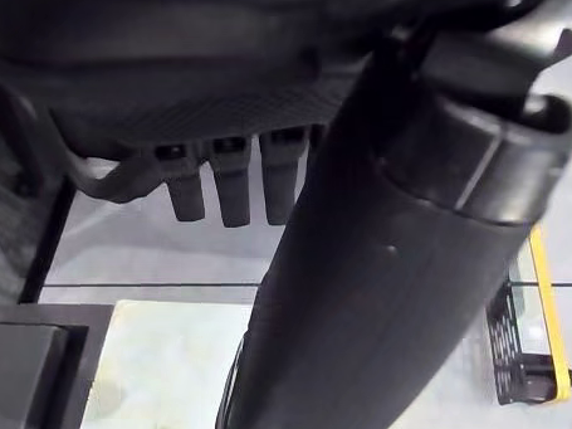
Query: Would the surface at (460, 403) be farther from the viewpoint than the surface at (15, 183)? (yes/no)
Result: No.
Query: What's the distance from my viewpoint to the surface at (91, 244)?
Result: 92.7 cm.
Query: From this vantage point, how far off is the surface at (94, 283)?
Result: 86.0 cm.
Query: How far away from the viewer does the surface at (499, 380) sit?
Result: 57.2 cm.
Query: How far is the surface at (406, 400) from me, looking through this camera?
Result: 7.2 cm.
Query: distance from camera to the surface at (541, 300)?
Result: 53.7 cm.
